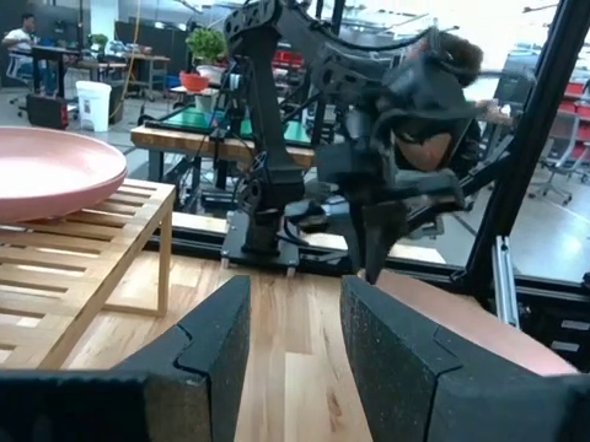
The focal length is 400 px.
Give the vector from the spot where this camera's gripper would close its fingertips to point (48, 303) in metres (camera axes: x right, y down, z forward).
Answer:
(-0.142, 0.027, 0.105)

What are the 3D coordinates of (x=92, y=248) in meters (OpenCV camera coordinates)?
(-0.148, 0.020, 0.279)

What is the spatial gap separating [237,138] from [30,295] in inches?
58.76

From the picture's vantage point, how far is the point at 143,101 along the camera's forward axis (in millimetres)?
4502

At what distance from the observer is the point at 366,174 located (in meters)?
0.394

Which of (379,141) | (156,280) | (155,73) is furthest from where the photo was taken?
(155,73)

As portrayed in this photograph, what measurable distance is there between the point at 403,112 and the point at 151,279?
398 millimetres

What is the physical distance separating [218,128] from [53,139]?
1347mm

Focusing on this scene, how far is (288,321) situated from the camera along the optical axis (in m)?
0.527

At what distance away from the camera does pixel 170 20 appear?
4.288 metres

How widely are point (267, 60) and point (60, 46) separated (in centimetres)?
468.7

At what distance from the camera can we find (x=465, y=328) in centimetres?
55.9

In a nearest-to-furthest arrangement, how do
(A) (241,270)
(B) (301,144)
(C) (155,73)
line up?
(A) (241,270) < (B) (301,144) < (C) (155,73)

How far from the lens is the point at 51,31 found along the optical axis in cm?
410.6

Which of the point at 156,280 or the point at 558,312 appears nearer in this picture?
the point at 156,280

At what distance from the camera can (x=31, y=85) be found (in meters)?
4.248

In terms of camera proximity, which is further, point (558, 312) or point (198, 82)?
point (198, 82)

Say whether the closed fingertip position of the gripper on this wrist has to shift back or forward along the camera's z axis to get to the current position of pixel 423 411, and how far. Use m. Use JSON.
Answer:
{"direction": "back", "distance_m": 0.046}

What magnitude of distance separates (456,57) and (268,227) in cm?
36.1

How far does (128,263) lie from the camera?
0.296 m

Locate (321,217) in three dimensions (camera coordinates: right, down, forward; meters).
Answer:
(0.030, -0.004, 0.467)

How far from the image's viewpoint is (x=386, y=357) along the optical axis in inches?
3.00

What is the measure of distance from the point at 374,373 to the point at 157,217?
33.2 centimetres

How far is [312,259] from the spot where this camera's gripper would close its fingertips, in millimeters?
553

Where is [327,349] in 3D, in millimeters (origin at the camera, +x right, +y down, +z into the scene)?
(39, 157, 488)

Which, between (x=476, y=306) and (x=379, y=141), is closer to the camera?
(x=379, y=141)

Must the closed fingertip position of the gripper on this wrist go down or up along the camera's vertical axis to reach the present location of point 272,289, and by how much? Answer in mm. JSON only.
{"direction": "down", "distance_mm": 82}
